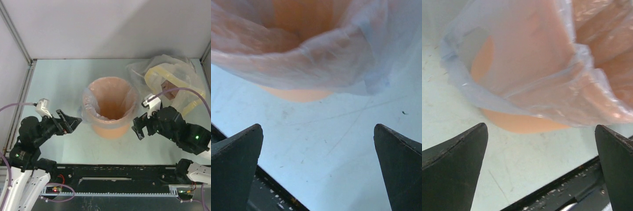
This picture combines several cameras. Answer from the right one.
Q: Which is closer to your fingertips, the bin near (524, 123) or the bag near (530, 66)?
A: That's the bag.
